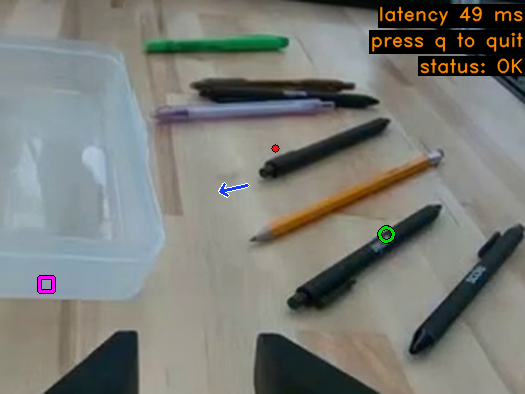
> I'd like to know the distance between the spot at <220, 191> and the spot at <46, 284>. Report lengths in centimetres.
14.1 cm
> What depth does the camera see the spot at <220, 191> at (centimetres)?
36.5 cm
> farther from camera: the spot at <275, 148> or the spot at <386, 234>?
The spot at <275, 148>
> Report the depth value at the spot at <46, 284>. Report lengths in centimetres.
25.0 cm
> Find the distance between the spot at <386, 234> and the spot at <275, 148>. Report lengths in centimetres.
11.1 cm
